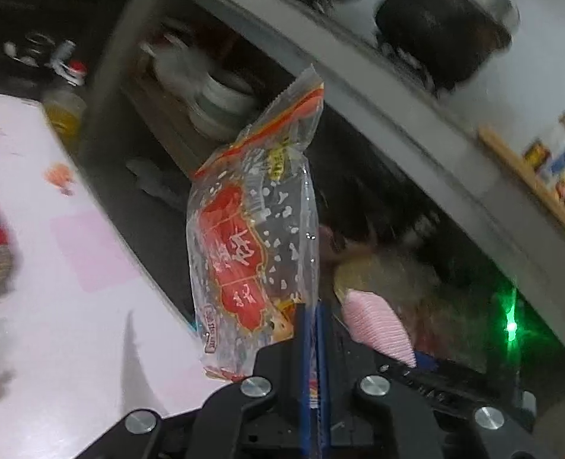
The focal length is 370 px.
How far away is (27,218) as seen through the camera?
296 millimetres

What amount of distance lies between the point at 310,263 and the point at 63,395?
214 millimetres

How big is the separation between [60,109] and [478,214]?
3.568 ft

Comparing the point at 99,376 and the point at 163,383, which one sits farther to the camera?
the point at 163,383

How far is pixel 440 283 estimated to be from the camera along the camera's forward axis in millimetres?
679

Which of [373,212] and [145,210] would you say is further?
[145,210]

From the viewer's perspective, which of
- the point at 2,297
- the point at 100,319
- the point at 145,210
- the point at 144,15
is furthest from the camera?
the point at 145,210

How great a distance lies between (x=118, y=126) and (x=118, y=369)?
1030 millimetres

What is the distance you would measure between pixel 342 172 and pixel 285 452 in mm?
922

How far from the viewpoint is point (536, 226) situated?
40.8 cm

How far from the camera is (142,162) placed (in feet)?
4.113

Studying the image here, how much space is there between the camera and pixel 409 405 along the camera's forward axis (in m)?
0.068

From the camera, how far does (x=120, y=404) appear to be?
0.770 ft

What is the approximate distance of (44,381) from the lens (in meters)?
0.208

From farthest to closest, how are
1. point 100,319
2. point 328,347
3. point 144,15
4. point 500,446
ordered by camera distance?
point 144,15, point 100,319, point 328,347, point 500,446

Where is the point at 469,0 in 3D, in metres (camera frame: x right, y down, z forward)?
(0.346, -0.434, 0.520)

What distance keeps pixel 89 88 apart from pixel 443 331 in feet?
3.988

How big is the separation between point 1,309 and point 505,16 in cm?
89.0

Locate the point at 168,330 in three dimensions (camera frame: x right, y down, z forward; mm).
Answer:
(-106, 93, 318)

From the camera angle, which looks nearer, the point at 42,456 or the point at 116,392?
the point at 42,456

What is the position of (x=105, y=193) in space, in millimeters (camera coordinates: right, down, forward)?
(-573, -116, 1075)

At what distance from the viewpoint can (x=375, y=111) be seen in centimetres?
51.3

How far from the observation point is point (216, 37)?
1.060 m
